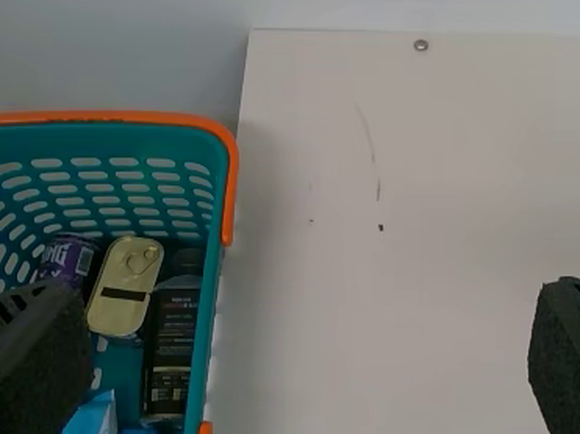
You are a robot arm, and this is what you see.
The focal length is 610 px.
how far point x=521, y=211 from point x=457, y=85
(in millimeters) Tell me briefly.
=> As the crow flies, point x=521, y=211 to point x=457, y=85 is 146 mm.
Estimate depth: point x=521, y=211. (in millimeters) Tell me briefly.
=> Relative to the camera, point x=521, y=211 sits at a depth of 498 mm.
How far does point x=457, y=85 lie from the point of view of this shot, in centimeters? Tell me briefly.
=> The camera is separated from point x=457, y=85 by 57 cm.
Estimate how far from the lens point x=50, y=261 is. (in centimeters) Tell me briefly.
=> Looking through the camera, point x=50, y=261 is about 61 cm away.
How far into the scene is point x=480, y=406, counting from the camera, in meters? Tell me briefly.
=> Looking through the camera, point x=480, y=406 is about 0.42 m away.
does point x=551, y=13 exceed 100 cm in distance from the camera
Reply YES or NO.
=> NO
